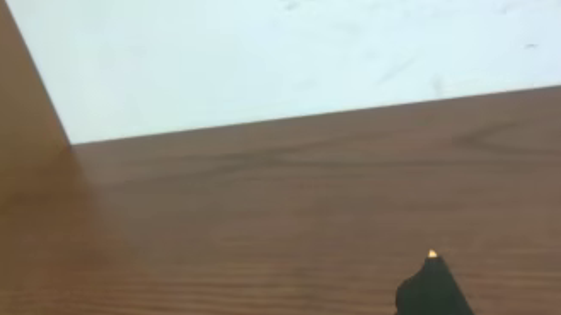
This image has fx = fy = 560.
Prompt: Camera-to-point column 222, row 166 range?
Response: 59.5 cm.

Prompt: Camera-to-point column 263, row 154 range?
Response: 59.8 cm.

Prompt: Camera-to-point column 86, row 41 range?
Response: 69.9 cm.

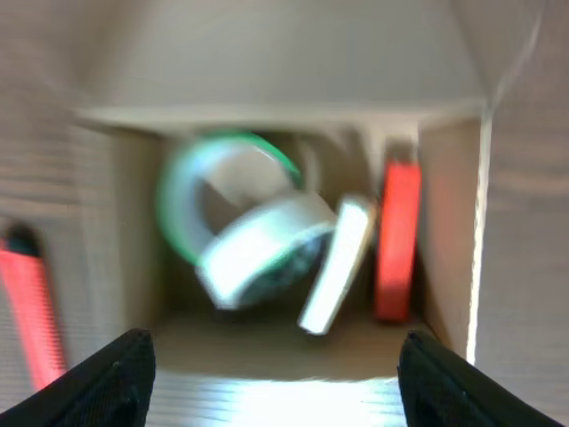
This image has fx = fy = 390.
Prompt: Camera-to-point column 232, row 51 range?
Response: 20.7 cm.

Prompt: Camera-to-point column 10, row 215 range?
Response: 30.0 cm.

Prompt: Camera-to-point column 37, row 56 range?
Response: 27.9 cm.

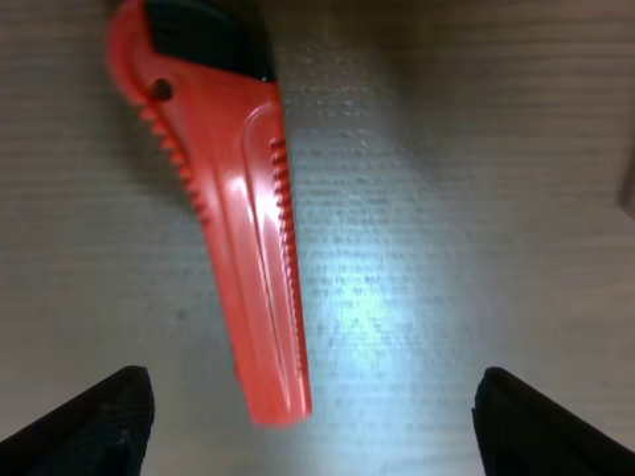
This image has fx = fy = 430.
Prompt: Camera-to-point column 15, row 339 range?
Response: 14.6 cm.

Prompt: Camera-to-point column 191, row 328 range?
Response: 14.7 cm.

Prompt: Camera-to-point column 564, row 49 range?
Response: 11.1 cm.

